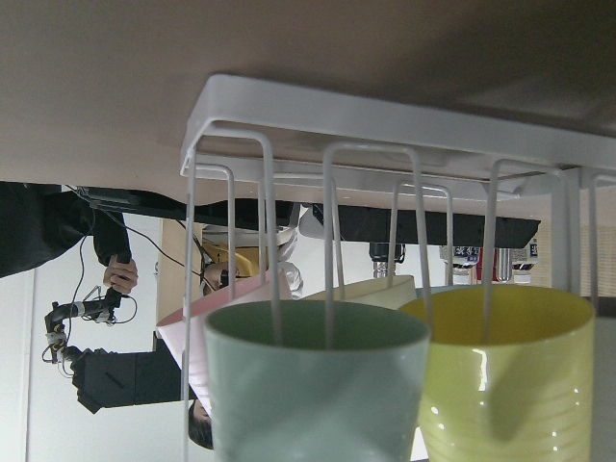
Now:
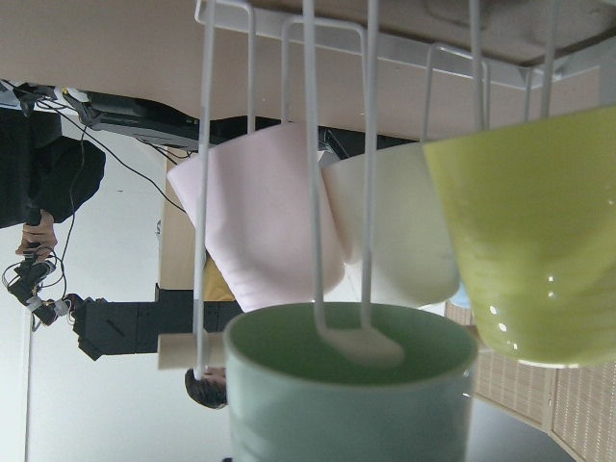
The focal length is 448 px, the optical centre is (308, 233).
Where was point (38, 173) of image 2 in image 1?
[39, 223]
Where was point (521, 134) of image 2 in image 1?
[449, 353]
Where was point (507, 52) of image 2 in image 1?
[469, 175]
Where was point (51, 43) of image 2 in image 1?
[49, 167]
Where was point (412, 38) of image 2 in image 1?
[379, 169]
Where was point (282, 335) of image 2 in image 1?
out of view
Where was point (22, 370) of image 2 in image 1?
[22, 410]
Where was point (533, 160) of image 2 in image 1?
[461, 375]
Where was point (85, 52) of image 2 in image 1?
[80, 171]
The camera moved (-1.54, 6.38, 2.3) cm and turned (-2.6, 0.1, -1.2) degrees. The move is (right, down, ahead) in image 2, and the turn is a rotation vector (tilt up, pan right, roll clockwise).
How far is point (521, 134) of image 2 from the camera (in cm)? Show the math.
Match in image 1: (449, 353)
Lens distortion: small
Without the rotation = (449, 353) rotated by (2.6, -0.1, 1.2) degrees = (444, 334)
Disparity in y = 334 - 134 = 200 px
Pixels from centre = 334 - 233 = 101 px
Depth = (focal length · move down - pixels from centre · move ahead) / disparity = (448 · 6.38 - 101 · 2.3) / 200 = (2858.24 - 232.3) / 200 = 2625.94 / 200 = 13.1 cm
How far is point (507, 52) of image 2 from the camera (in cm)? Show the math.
Match in image 1: (469, 175)
Lens distortion: small
Without the rotation = (469, 175) rotated by (2.6, -0.1, 1.2) degrees = (471, 158)
Disparity in y = 158 - 52 = 106 px
Pixels from centre = 158 - 233 = -75 px
Depth = (focal length · move down - pixels from centre · move ahead) / disparity = (448 · 6.38 - (-75) · 2.3) / 106 = (2858.24 - (-172.5)) / 106 = 3030.74 / 106 = 28.6 cm
